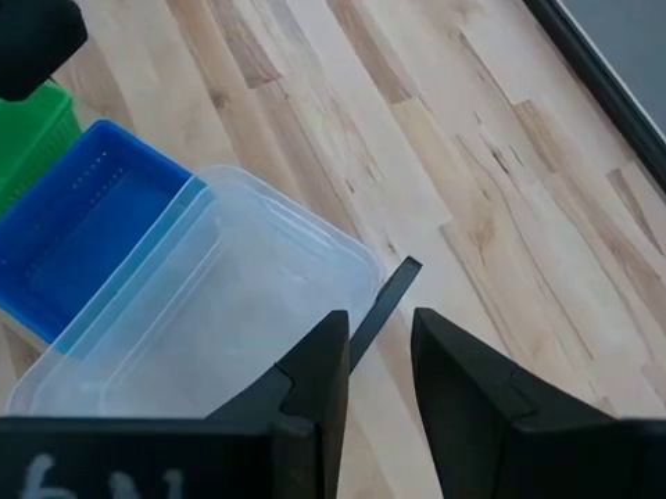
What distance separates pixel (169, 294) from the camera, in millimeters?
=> 340
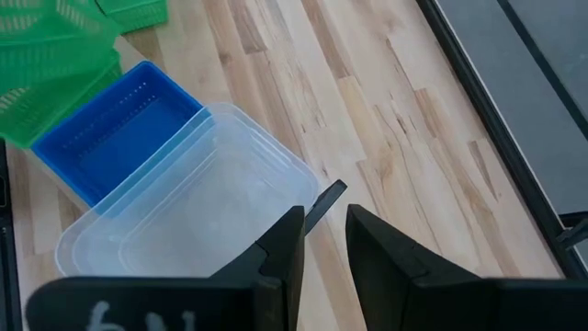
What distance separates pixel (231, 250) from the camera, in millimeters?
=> 370
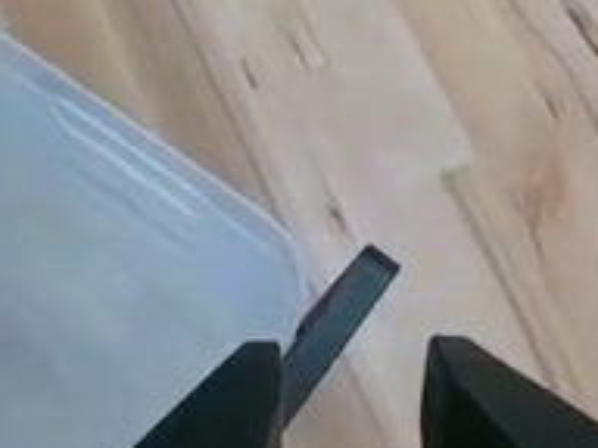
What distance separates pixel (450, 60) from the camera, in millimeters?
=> 489
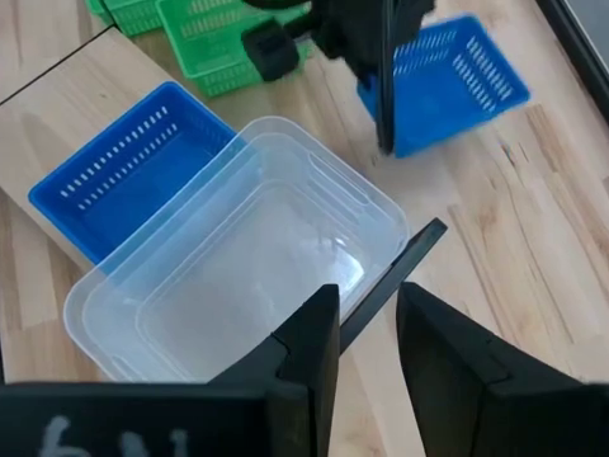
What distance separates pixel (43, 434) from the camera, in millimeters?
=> 36
